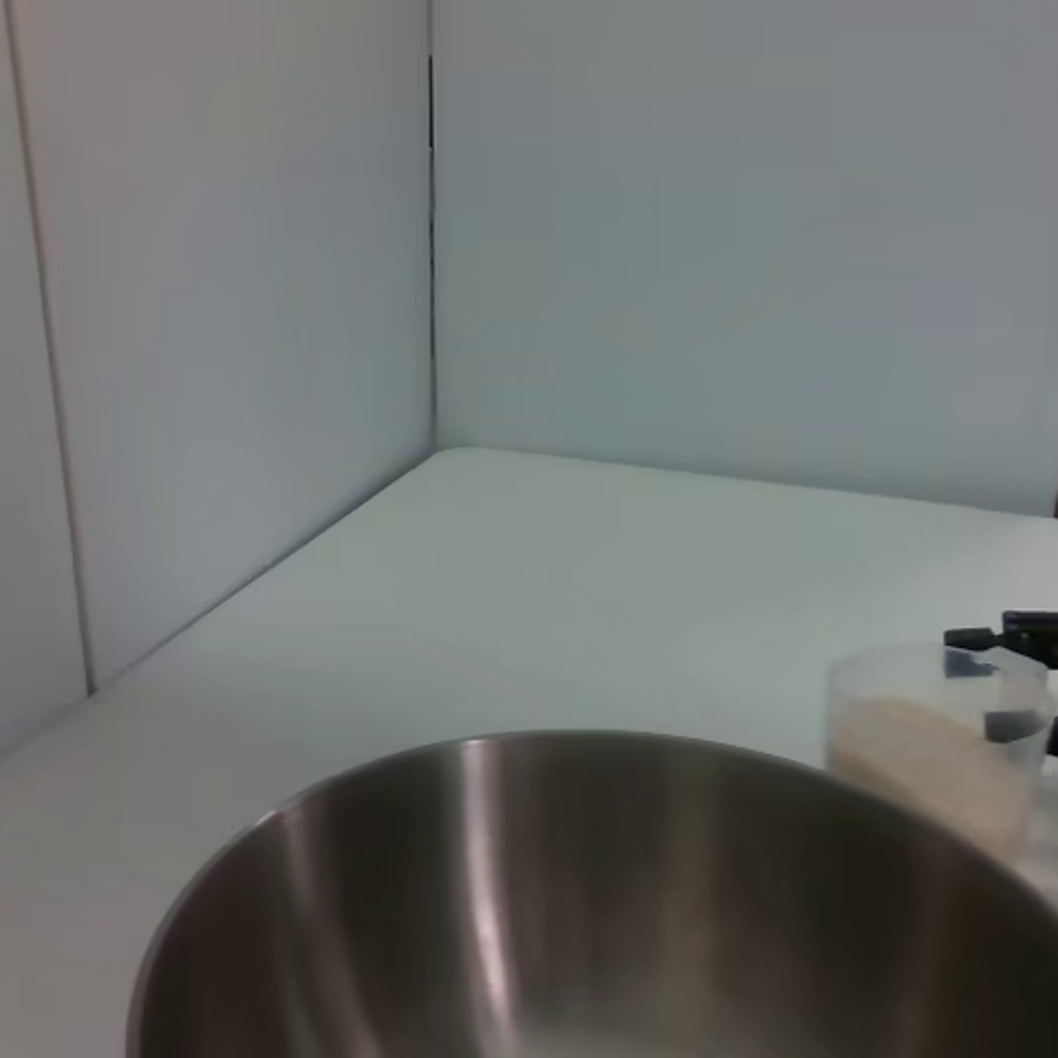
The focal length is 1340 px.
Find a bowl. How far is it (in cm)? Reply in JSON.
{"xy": [512, 893], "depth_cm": 41.5}
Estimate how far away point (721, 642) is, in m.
0.660
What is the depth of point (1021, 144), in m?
0.736
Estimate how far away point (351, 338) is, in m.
0.813
